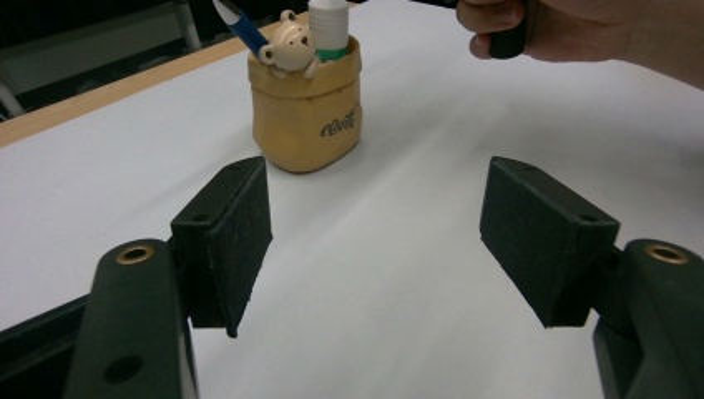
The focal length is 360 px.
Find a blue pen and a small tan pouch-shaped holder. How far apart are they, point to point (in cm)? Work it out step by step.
Blue pen: at (238, 22), depth ≈ 18.9 cm
Small tan pouch-shaped holder: at (306, 128), depth ≈ 24.4 cm
Offset in the image plane ≈ 5.4 cm
Depth offset = 24.4 - 18.9 = 5.5 cm
Straight-line distance = √(offset in the image plane² + depth offset²) = √(5.4² + 5.5²) = 7.7 cm
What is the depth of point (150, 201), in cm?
25.2
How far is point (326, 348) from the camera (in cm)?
17.3
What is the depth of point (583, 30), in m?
0.23
